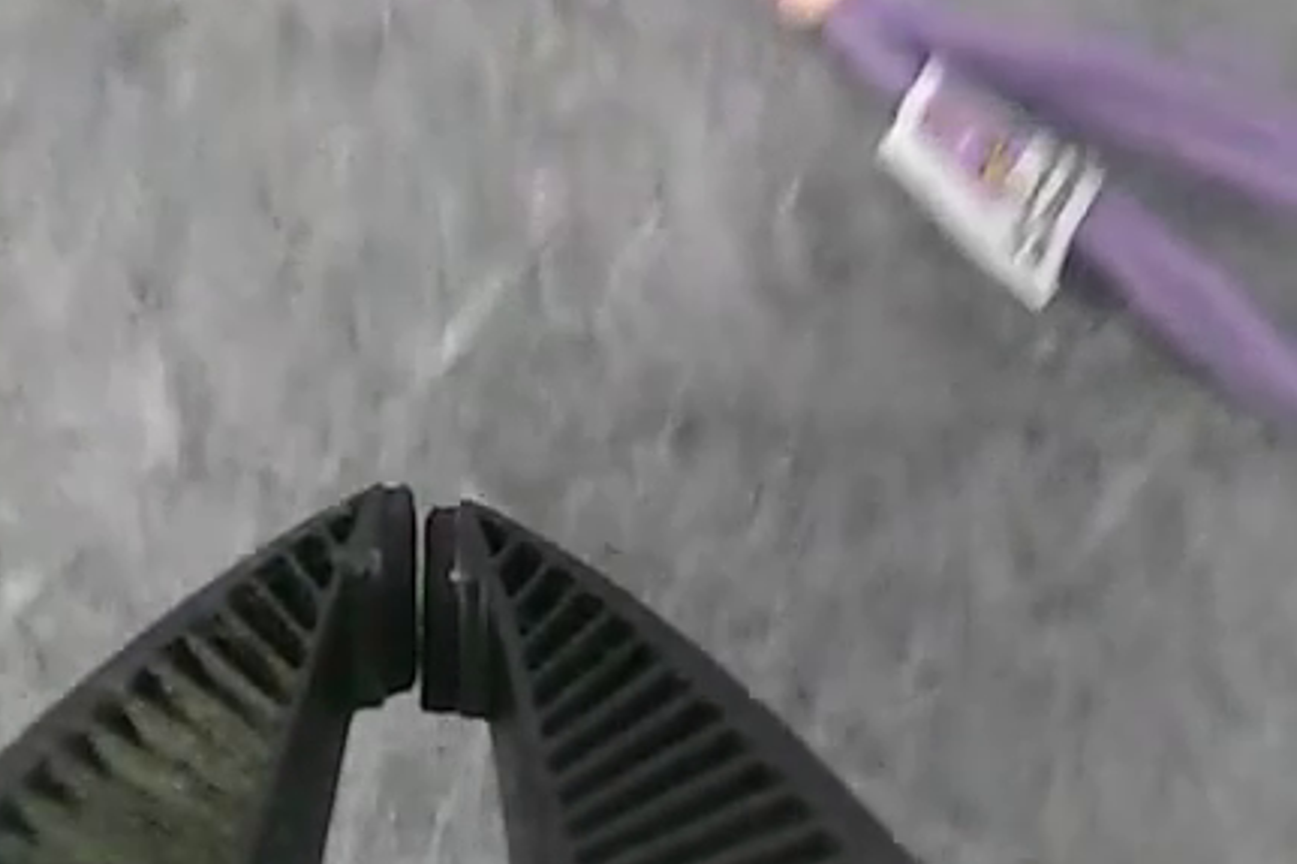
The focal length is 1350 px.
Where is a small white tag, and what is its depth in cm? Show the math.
Location: (1012, 191)
Endpoints: (888, 129), (1070, 236)
Size in the image = √((1070 − 888)² + (236 − 129)²) = 211 px
Real size ≈ 2.8 cm
Depth = focal length × real size ÷ size in the image = 1350 × 2.8 ÷ 211 = 17.9 cm
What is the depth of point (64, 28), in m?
0.180
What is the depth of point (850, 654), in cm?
16.6
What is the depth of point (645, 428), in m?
0.172
